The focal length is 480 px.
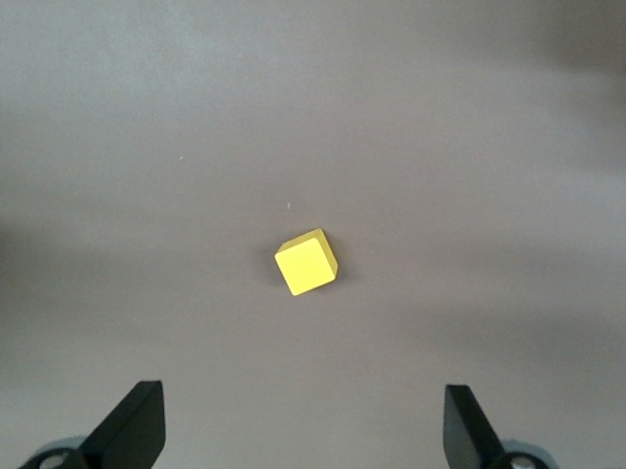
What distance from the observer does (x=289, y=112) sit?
1.696ft

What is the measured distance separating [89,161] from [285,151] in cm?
22.7

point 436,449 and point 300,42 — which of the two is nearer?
point 300,42

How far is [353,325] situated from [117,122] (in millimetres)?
353

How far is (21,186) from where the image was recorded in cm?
57.3

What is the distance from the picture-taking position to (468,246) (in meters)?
0.525

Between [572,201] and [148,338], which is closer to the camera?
[572,201]

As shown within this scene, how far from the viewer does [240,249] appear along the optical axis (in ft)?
1.831

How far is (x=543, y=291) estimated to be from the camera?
52.6 cm

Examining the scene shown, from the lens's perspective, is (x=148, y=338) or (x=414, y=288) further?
(x=148, y=338)

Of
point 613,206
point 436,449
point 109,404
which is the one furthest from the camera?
point 109,404

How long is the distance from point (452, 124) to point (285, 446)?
439mm

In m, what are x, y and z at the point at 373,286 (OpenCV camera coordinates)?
(0.070, 0.060, 0.549)

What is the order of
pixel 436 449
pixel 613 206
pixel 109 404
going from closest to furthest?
1. pixel 613 206
2. pixel 436 449
3. pixel 109 404

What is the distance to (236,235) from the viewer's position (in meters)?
0.555

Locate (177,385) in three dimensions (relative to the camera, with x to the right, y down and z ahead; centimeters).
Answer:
(-16.8, 18.8, 60.7)

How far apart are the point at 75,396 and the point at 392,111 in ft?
1.731

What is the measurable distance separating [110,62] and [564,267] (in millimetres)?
551

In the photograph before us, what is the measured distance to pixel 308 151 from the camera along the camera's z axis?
52.4 centimetres

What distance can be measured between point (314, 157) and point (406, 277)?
0.171 m

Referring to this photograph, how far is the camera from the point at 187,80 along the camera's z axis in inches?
20.58

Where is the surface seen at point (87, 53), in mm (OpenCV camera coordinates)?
(-247, -198, 529)

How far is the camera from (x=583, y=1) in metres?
0.457
